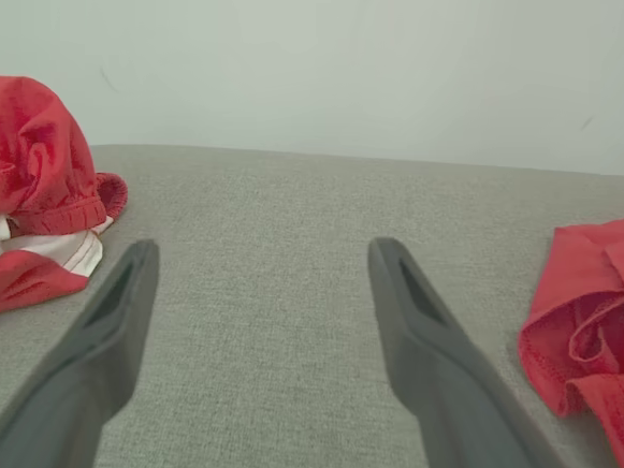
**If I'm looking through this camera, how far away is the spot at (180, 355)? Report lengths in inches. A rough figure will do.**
Approx. 10 inches

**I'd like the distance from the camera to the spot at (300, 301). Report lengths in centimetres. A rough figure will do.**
Approx. 30 centimetres

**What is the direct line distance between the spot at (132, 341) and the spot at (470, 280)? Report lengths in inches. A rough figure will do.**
Approx. 10 inches

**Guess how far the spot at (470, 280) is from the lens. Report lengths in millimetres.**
Approx. 317 millimetres

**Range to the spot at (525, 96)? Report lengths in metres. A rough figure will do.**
Approx. 0.63 metres

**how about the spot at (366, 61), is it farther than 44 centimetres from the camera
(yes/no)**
Yes

